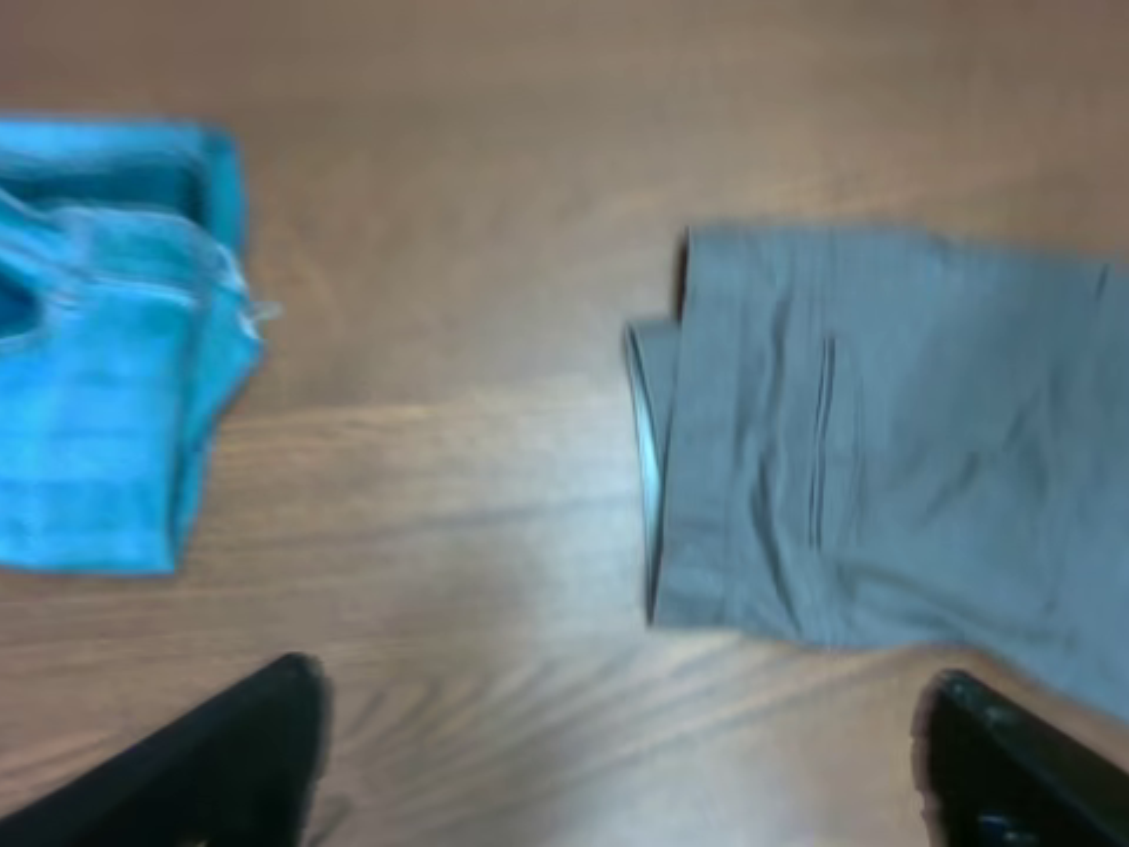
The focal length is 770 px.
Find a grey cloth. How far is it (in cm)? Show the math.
Pixel: (1019, 455)
Edges: (991, 649), (1038, 255)
Apparent size = √((1038 − 991)² + (649 − 255)²) = 397 px
Physical size ≈ 27.1 cm
Distance = focal length × physical size / apparent size = 770 × 27.1 / 397 = 52.6 cm
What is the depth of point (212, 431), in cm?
43.2
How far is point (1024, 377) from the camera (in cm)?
50.8
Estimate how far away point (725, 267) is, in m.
0.495
